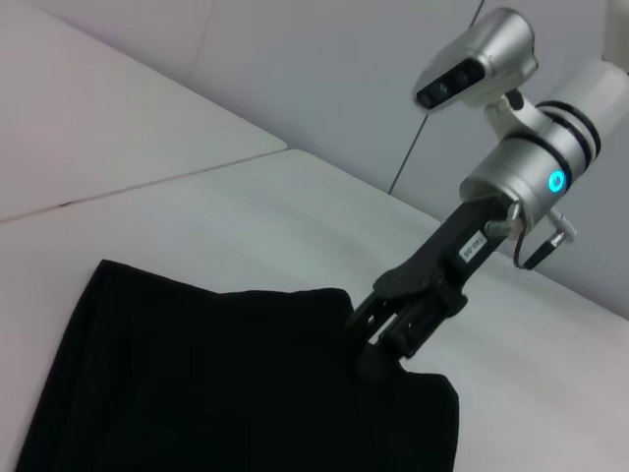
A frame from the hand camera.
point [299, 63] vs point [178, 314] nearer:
Point [178, 314]
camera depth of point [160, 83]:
35 inches
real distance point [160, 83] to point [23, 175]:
17 inches
